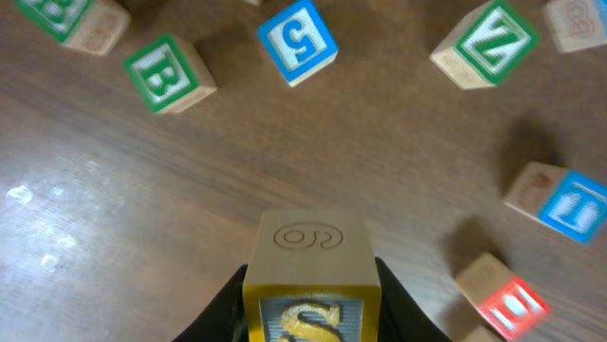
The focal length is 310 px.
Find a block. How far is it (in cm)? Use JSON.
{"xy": [310, 286], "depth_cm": 6.9}
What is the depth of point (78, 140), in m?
0.193
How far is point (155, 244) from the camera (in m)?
0.205
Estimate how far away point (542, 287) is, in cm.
20.2
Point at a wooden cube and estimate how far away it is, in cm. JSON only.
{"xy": [555, 195], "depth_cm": 15.8}
